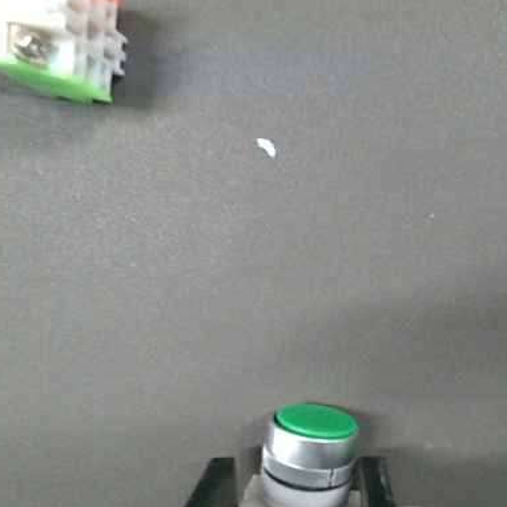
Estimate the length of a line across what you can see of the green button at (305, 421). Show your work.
Physical size ≈ 2.4 cm
Opposite edges: (277, 421), (354, 421)
Size in the image = 354 - 277 = 77 px
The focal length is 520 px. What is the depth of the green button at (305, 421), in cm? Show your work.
Depth = focal length · physical size / size in the image = 520 · 2.4 / 77 = 16.2 cm
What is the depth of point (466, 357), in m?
0.162
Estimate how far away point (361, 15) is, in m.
0.150
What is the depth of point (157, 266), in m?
0.163
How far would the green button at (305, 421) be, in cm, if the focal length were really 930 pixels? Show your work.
Depth = focal length · physical size / size in the image = 930 · 2.4 / 77 = 29.0 cm
